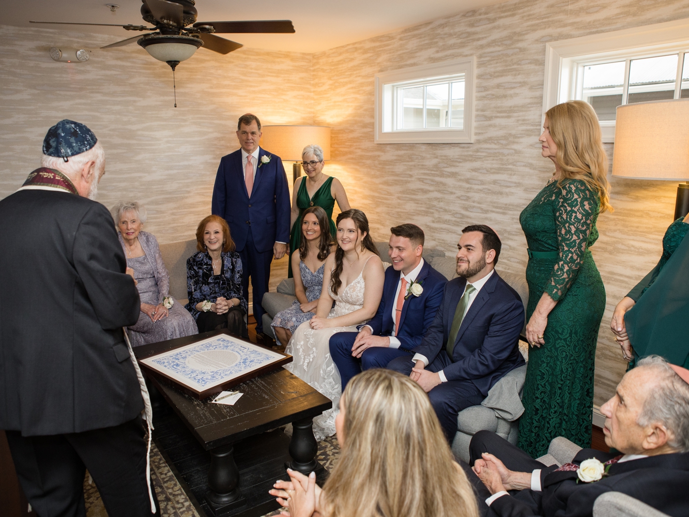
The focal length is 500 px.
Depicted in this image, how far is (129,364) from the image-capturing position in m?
1.78

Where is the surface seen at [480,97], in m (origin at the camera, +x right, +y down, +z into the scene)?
(1.05, -1.24, 3.89)

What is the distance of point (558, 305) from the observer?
2.34 meters

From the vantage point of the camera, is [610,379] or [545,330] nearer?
[545,330]

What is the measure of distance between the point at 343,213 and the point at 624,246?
1779 mm

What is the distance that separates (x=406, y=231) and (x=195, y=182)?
2.84m

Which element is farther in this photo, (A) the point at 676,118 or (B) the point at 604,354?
(B) the point at 604,354

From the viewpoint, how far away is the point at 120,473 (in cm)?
181

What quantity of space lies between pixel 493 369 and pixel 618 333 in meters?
0.68

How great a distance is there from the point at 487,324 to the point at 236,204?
2.67m

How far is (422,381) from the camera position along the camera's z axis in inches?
100

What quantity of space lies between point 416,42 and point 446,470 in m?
4.04

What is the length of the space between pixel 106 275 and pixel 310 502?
929 millimetres

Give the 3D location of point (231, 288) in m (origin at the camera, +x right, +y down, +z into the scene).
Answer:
(-0.90, 0.24, 4.04)

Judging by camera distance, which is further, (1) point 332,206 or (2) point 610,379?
(1) point 332,206

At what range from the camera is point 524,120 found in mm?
3597

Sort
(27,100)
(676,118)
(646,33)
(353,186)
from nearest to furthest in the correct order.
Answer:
(676,118)
(646,33)
(27,100)
(353,186)

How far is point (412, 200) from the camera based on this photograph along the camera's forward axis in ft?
15.1

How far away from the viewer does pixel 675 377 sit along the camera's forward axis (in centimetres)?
130

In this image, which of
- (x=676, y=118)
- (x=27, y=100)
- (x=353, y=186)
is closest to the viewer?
(x=676, y=118)

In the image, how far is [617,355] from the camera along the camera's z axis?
317cm

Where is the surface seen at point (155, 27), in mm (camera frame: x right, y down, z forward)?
(-1117, -1363, 2982)

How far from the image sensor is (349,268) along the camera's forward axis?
11.5 feet
